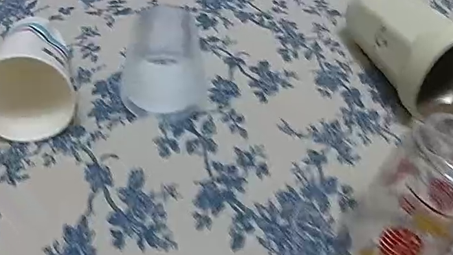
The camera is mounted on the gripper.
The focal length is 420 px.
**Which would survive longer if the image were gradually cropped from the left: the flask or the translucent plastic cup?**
The flask.

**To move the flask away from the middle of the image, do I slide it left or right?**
Right.

